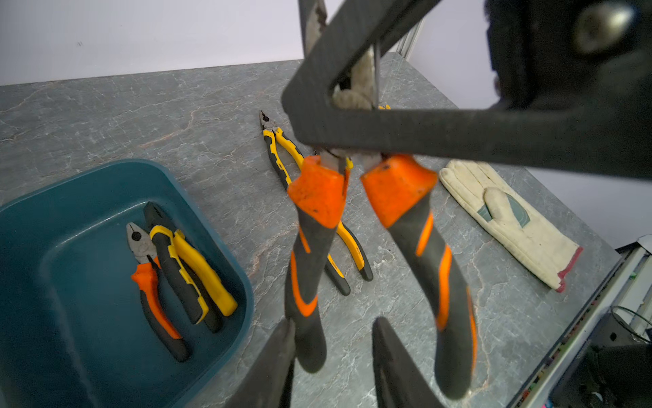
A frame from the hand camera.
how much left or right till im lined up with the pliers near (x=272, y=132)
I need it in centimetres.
Roughly 9.9 centimetres to the left for the pliers near (x=272, y=132).
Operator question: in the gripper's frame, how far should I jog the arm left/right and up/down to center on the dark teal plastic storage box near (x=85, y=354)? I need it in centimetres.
To center the dark teal plastic storage box near (x=85, y=354) on the tool axis, the gripper moves 23.1 centimetres to the left and 13.1 centimetres down.
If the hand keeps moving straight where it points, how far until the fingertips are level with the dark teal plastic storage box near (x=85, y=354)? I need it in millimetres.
The dark teal plastic storage box near (x=85, y=354) is 70 millimetres ahead.
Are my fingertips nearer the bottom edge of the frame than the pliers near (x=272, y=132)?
Yes.
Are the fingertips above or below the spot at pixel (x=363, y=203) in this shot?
The fingertips appear below the spot at pixel (x=363, y=203) in the shot.
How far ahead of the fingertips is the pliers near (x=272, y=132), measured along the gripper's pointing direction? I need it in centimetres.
The pliers near (x=272, y=132) is 35.0 centimetres ahead.
